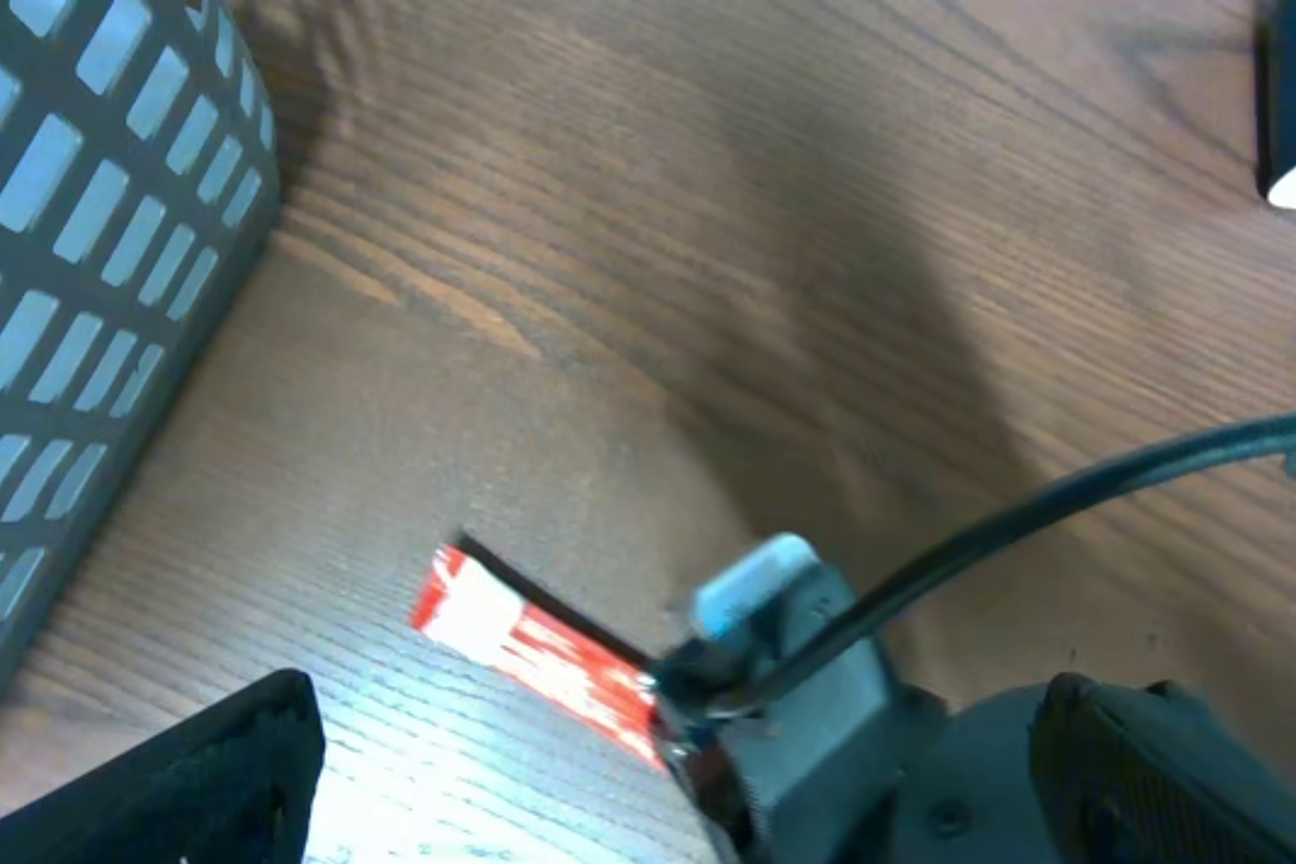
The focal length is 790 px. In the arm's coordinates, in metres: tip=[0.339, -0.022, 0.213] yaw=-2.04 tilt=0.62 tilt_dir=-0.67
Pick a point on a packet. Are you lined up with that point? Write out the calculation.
Packet: at (532, 641)
Spot straight below the gripper: (585, 606)
Error right in the picture: about -0.021 m
Error up in the picture: about -0.014 m
Picture right, in the arm's axes = (cos(yaw), sin(yaw)) = (cos(-2.04), sin(-2.04)) = (-0.452, -0.892)
Picture up, in the arm's axes = (-sin(yaw), cos(yaw)) = (0.892, -0.452)
Move = error right * picture right + error up * picture up = -0.021 * (-0.452, -0.892) + (-0.014) * (0.892, -0.452) = (-0.003, 0.025) m
Goal = tip + move = (0.339, -0.022) + (-0.003, 0.025) = (0.336, 0.003) m
Distance to move = sqrt((-0.003)^2 + 0.025^2) = 0.025 m
Lined up (within 0.02 m)? 0.025 >= 0.02, so no
